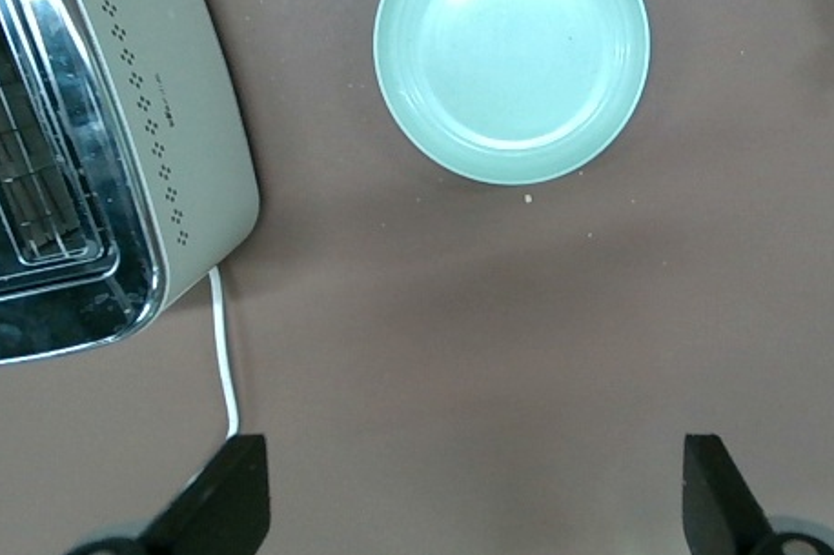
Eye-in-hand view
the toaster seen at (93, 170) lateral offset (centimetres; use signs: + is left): 21.0
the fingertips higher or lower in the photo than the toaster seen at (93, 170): lower
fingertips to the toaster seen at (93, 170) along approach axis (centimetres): 20.0
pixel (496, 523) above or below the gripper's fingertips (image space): below
